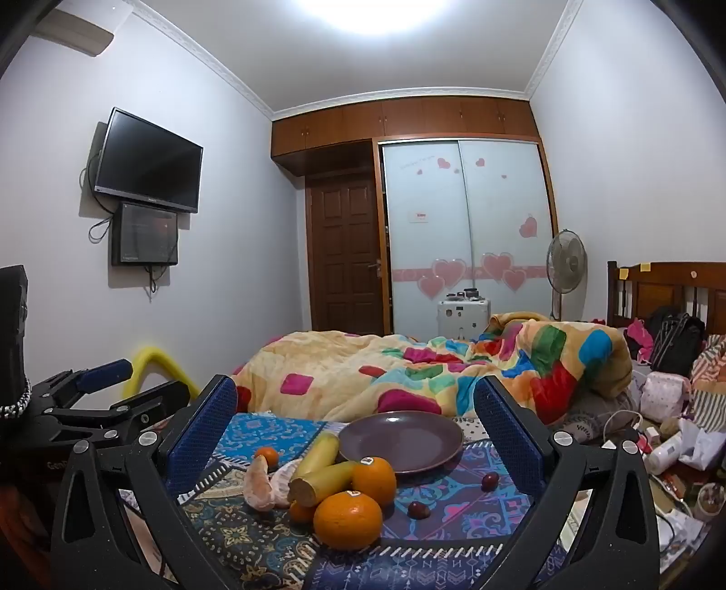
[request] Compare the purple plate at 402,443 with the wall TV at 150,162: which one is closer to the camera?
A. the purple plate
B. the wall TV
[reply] A
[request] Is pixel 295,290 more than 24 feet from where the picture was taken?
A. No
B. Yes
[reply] A
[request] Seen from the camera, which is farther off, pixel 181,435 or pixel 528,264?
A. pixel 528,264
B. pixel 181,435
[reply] A
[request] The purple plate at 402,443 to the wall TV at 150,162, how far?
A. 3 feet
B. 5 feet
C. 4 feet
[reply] B
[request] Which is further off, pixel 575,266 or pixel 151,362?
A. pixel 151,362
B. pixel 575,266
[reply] B
